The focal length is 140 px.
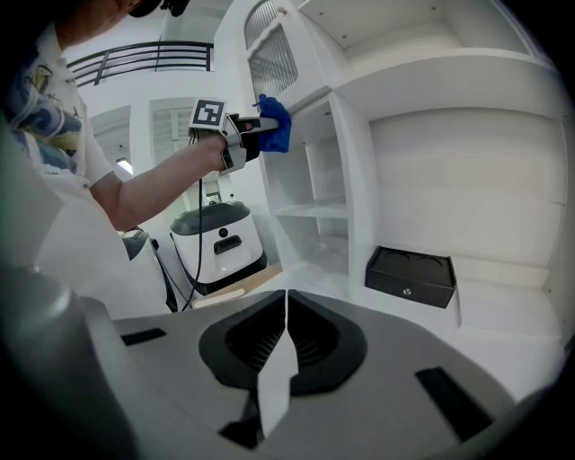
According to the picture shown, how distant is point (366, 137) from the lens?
0.29 m

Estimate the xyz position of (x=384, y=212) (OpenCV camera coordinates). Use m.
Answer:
(0.314, -0.048, 0.390)

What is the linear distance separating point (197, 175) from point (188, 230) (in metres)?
0.53

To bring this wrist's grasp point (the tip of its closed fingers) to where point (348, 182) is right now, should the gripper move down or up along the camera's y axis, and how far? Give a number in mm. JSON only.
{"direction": "up", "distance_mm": 137}

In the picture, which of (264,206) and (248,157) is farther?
(264,206)

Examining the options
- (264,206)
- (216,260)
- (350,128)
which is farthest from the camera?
(264,206)

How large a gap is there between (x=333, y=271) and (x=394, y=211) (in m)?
0.29

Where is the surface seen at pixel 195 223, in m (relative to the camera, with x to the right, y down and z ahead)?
(-0.490, -0.021, 0.634)

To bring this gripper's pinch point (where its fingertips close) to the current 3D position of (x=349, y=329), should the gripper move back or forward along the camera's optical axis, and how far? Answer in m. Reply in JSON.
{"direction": "back", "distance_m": 0.051}

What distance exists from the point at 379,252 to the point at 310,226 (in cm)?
29.1

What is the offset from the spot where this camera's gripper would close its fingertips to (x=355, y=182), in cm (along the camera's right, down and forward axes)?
(13.9, -14.2, 14.2)

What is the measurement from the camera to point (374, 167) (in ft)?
1.11

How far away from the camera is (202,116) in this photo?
183mm

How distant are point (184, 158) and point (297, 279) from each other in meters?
0.47

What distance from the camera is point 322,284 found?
1.372 ft

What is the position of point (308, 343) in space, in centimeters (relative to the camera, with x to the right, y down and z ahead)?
(1.4, 8.0, 7.6)

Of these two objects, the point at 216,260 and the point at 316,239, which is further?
the point at 216,260

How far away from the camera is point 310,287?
41.6 centimetres

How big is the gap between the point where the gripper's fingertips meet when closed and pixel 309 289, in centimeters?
34.4

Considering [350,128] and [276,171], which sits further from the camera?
[276,171]

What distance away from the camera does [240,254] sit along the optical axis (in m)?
0.79

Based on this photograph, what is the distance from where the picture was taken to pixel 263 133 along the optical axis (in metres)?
0.28

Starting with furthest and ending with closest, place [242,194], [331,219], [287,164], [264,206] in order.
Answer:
1. [242,194]
2. [264,206]
3. [331,219]
4. [287,164]

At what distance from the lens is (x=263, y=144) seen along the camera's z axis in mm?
297

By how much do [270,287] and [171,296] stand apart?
2.066ft

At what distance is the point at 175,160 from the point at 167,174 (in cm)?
3.1

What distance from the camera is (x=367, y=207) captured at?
1.014 feet
